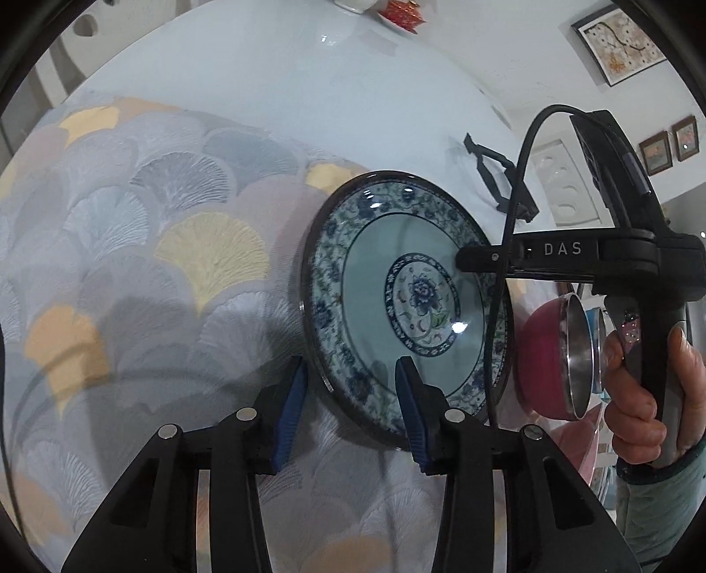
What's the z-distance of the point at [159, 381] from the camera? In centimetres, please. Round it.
9 centimetres
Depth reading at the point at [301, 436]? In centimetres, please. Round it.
12 centimetres
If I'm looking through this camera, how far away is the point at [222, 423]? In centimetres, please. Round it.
7 centimetres
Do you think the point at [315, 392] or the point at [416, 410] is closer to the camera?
the point at [416, 410]
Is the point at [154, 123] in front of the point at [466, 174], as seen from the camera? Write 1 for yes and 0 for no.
1
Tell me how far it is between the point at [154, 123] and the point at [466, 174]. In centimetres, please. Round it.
32 centimetres
